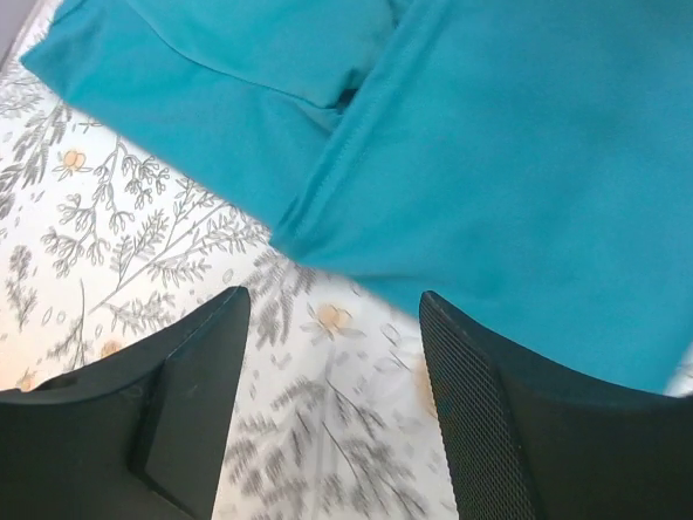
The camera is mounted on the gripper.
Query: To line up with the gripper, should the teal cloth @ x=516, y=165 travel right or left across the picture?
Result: left
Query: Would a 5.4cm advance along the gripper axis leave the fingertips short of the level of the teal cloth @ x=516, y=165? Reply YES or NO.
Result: YES
